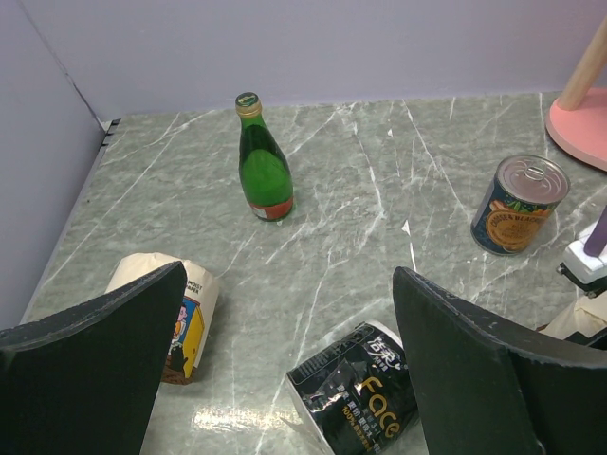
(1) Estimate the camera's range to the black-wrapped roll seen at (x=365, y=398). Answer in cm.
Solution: The black-wrapped roll seen at (x=365, y=398) sits about 30.1 centimeters away.
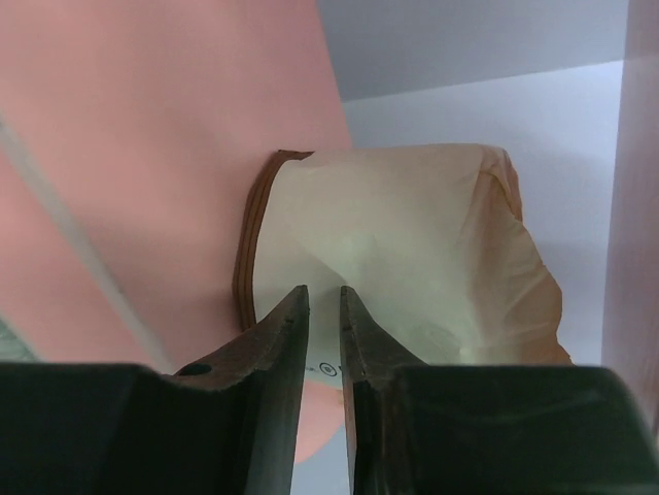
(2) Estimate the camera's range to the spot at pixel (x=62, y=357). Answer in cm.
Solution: The spot at pixel (x=62, y=357) sits about 27.6 centimeters away.
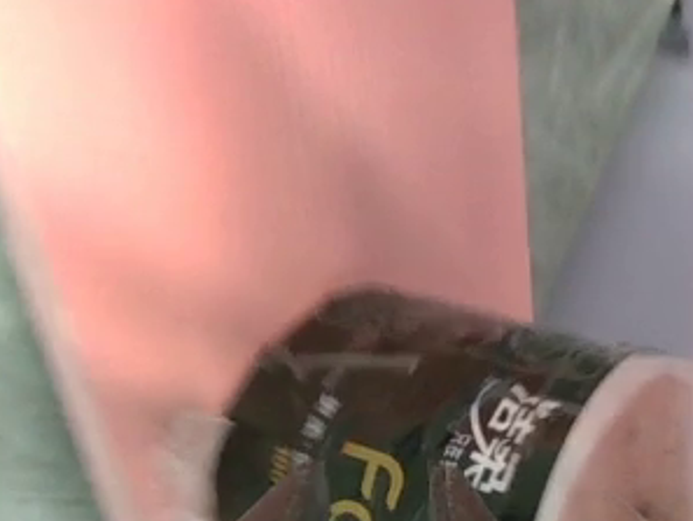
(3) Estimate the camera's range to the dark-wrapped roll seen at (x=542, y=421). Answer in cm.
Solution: The dark-wrapped roll seen at (x=542, y=421) sits about 19.9 centimeters away.
